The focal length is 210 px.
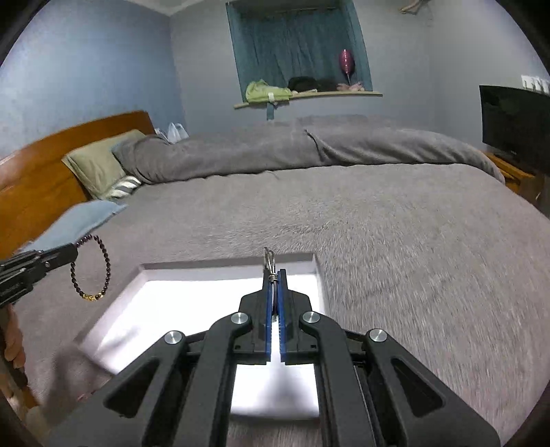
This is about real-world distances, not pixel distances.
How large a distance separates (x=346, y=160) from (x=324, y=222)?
389 millimetres

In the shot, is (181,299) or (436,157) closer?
(181,299)

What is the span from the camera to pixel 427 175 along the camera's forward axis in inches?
19.29

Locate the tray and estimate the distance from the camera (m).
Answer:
(144, 272), 0.314 m

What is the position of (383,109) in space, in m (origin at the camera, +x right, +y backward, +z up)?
(1.212, -1.821, 1.263)

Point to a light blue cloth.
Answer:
[79,220]

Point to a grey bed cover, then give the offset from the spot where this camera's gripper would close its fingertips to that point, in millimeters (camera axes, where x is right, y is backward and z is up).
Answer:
(395, 241), offset (192, -161, 12)

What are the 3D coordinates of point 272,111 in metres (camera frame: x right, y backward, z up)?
(-0.001, -2.061, 1.229)

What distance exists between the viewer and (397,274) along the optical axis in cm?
22.7

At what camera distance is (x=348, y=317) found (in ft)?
0.64

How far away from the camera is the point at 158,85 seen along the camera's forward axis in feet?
5.40

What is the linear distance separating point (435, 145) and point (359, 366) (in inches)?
32.45

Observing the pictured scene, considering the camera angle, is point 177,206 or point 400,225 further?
point 177,206

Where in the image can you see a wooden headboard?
(45, 172)

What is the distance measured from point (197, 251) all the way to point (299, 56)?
2920 millimetres

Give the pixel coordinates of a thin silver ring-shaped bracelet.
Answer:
(269, 260)

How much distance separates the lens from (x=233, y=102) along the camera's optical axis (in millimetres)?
2062

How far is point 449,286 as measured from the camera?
7.19 inches

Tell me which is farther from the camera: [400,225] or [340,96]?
[340,96]

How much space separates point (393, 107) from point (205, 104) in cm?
214.8

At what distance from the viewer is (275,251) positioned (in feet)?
1.11

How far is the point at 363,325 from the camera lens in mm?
180
